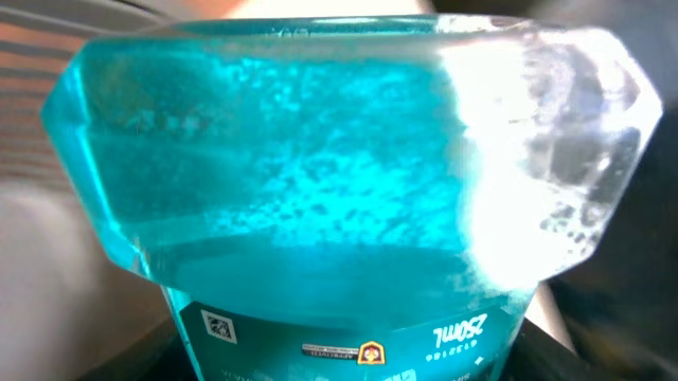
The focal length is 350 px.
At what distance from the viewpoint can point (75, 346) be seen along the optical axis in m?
0.30

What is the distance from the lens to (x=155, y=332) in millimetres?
69

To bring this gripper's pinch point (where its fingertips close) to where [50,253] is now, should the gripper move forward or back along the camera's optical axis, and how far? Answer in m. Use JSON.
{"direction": "forward", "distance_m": 0.218}

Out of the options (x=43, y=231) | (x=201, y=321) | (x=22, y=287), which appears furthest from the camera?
(x=43, y=231)

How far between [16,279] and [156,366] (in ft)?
1.10

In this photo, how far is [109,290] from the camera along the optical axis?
340 mm

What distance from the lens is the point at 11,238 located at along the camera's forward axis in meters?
0.30

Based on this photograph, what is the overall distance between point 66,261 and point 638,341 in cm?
72.3

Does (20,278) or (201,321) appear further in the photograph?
(20,278)

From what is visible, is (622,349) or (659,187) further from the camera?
(622,349)

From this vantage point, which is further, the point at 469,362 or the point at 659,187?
the point at 659,187

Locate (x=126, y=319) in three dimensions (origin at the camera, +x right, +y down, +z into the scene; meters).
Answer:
(-0.215, 0.128, 0.342)

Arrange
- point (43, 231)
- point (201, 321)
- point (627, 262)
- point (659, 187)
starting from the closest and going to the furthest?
point (201, 321)
point (43, 231)
point (659, 187)
point (627, 262)

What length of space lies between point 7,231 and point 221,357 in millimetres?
355

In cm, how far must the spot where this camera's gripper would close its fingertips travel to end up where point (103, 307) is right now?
33.9

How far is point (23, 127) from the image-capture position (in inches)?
10.33

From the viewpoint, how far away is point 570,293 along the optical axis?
0.53 metres

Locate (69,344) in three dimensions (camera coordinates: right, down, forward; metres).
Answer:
(-0.239, 0.135, 0.300)

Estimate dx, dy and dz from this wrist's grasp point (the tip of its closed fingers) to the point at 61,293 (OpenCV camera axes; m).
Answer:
(-0.253, 0.060, 0.215)

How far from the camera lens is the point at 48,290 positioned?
30.3cm

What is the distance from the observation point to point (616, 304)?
1.631ft

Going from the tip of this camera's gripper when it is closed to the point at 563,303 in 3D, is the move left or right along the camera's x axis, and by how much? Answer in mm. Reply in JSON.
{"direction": "right", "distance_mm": 349}

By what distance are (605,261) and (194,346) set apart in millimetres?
601

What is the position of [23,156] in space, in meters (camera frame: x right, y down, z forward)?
(-0.274, -0.030, 0.294)

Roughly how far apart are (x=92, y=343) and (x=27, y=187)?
0.16 m

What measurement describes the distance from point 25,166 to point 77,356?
6.94 inches

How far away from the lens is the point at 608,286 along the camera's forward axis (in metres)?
0.50
